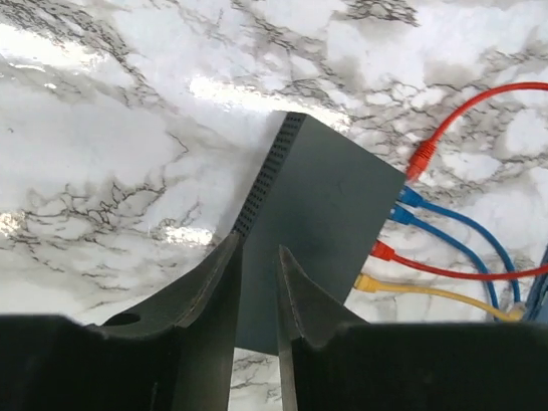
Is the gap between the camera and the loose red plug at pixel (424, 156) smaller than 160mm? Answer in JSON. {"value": false}
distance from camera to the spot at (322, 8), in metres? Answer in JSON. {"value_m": 0.254}
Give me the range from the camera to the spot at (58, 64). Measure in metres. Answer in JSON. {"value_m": 0.201}
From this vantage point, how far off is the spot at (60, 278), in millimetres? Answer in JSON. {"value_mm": 228}
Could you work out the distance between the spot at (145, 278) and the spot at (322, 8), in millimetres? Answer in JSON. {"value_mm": 208}
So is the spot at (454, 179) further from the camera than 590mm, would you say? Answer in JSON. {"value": false}
